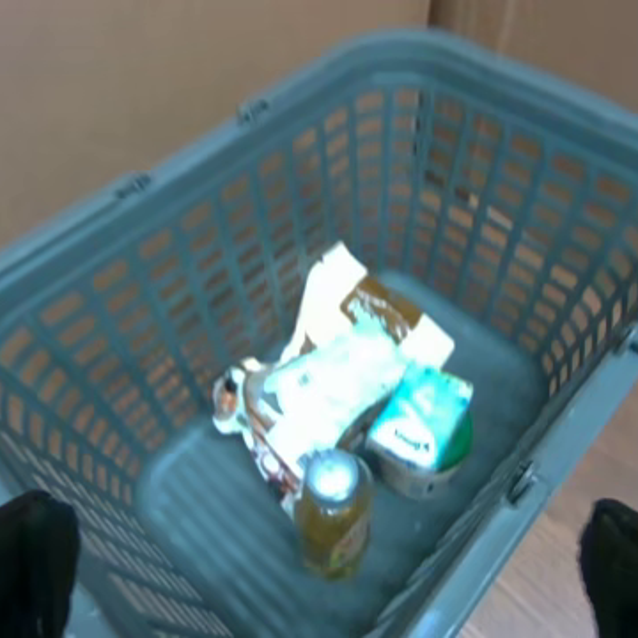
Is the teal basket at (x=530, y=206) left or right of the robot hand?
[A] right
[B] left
A
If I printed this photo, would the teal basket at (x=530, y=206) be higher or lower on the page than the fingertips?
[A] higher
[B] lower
A
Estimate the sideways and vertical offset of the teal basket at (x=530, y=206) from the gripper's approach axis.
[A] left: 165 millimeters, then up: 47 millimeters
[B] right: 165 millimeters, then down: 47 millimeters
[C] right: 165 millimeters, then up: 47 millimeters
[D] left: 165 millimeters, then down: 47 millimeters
B
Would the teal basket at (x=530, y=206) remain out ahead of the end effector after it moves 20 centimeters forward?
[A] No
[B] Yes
B
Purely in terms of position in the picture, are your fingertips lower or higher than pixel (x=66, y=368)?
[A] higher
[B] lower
B
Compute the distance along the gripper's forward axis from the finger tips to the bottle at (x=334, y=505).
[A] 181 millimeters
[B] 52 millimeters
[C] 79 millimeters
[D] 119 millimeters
A
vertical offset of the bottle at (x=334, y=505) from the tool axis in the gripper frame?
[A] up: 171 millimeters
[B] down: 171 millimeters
B
